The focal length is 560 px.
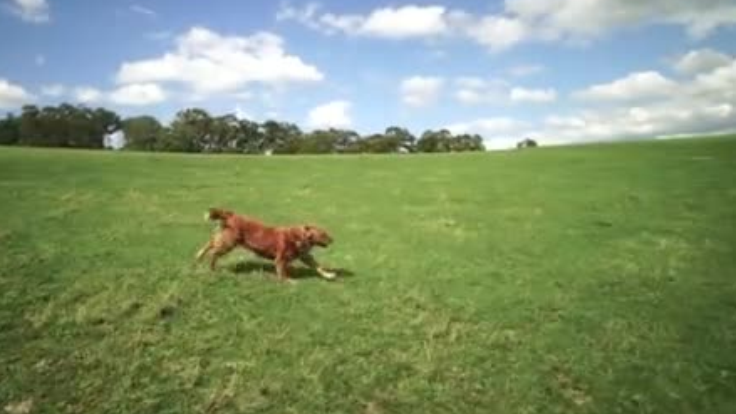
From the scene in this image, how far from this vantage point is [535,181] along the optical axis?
34.0 metres

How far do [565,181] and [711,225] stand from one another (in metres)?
11.6

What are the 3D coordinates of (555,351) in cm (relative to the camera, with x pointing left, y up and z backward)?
(-348, -269, -1108)

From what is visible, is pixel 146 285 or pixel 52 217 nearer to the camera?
pixel 146 285

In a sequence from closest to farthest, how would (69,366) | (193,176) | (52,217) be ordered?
(69,366), (52,217), (193,176)

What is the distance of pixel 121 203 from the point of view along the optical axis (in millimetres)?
22744

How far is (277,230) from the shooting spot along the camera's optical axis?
13.7 metres

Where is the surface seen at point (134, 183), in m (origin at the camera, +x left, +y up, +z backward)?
(12.33, 1.23, -28.76)

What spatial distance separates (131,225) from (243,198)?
7.97 m

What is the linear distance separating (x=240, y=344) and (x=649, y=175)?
32.3 m

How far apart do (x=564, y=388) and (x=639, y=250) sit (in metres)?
10.3

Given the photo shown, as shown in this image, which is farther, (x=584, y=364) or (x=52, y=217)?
(x=52, y=217)

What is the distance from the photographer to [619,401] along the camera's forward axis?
9622mm

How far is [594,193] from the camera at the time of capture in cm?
2958

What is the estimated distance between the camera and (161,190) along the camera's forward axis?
2706cm

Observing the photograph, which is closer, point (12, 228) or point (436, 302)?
point (436, 302)

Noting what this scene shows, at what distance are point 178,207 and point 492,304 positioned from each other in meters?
14.7

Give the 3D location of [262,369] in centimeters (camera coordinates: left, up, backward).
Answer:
(179, -273, -948)

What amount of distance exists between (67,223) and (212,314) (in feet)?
32.9

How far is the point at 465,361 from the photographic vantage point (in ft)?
34.1

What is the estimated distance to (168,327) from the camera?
34.9ft

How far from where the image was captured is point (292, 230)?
13751 millimetres

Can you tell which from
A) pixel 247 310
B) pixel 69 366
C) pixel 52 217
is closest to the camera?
pixel 69 366
